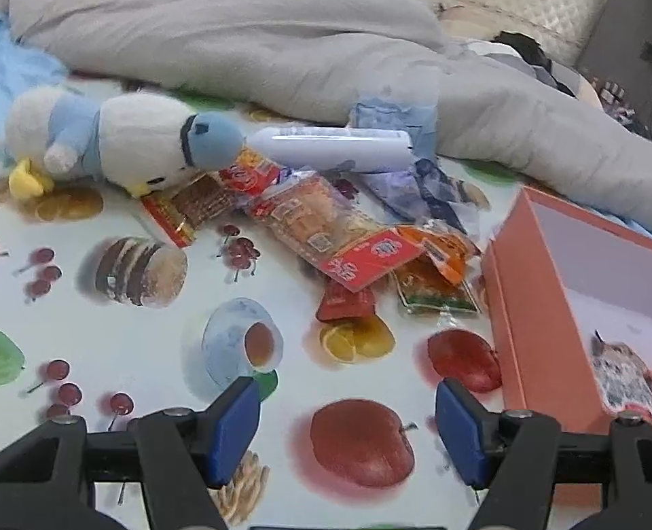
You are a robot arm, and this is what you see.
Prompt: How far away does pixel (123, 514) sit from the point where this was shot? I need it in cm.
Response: About 27.5 centimetres.

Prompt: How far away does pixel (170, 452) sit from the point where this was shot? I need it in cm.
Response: About 8.4 centimetres.

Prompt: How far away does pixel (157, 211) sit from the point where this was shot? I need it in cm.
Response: About 53.0 centimetres.

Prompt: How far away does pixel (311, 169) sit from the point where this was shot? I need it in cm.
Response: About 59.7 centimetres.

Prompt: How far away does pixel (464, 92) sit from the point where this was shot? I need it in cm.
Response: About 81.0 centimetres.

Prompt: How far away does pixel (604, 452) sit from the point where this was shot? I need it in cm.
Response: About 8.6 centimetres.

